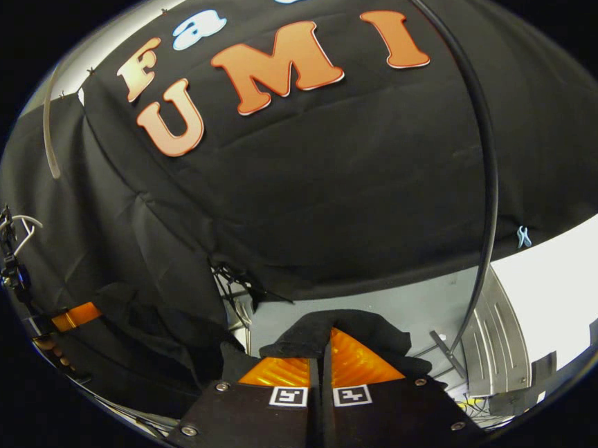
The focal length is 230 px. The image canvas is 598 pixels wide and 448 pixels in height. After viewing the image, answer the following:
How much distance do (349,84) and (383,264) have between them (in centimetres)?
87.8

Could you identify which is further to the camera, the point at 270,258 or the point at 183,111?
the point at 270,258

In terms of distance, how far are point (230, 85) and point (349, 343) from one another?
0.809 m

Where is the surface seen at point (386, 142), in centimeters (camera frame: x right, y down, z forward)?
(28.5, -31.0, 64.3)

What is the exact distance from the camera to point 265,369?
8.5cm

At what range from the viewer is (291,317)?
3.864 feet

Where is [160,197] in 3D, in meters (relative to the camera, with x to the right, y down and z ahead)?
(-0.613, -0.132, 0.831)

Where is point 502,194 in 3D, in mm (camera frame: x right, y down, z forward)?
(895, -151, 651)

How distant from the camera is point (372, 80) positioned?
1.714 ft

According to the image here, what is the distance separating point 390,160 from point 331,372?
2.437 ft

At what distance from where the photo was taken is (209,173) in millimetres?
788

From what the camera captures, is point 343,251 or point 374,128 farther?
point 343,251

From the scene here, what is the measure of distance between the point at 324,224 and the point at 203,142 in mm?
594

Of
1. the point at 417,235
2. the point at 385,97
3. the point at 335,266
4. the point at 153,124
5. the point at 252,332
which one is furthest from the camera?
the point at 252,332

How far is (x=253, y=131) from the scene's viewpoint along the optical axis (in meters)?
0.673

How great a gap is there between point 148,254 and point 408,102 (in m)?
1.273

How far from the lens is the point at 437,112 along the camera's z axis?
543 millimetres

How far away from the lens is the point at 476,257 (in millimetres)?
873

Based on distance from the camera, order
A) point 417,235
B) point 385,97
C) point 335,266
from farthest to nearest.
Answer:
point 335,266
point 417,235
point 385,97

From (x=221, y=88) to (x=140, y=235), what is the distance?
771mm

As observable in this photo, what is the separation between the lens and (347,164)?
2.326 ft

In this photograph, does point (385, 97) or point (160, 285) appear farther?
point (160, 285)

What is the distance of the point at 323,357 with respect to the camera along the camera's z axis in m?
0.096
